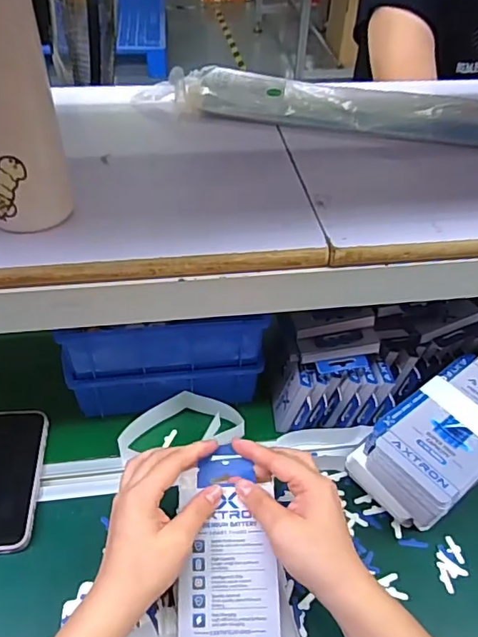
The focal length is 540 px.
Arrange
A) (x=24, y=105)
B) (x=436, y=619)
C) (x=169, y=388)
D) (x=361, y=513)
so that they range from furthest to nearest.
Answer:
1. (x=169, y=388)
2. (x=361, y=513)
3. (x=436, y=619)
4. (x=24, y=105)

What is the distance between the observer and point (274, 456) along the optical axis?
1.343ft

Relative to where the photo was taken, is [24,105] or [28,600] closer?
[24,105]

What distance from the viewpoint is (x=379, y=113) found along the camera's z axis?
1.815 feet

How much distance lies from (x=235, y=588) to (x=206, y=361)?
0.721ft

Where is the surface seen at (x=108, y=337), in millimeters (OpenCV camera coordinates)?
(-122, 20, 502)

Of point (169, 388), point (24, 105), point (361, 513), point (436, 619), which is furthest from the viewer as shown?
point (169, 388)

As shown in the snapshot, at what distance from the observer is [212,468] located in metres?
0.430

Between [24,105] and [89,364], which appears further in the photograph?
[89,364]

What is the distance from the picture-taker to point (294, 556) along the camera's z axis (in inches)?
14.46

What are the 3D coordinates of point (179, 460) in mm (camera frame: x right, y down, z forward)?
(-46, 110, 399)

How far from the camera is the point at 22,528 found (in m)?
0.447

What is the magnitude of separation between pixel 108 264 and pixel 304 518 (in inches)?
8.95

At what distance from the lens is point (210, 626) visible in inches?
14.83

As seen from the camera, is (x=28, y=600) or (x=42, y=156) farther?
(x=28, y=600)

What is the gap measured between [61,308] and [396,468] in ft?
1.050

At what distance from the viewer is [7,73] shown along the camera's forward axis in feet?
1.085

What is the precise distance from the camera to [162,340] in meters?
0.517

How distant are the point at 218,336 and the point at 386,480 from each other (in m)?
0.205

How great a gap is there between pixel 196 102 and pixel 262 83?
0.229 ft

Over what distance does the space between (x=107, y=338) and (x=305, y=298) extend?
0.616ft

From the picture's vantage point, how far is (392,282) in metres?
0.486

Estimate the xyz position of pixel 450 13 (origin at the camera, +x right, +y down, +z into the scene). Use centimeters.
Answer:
(32.3, -45.8, 89.5)
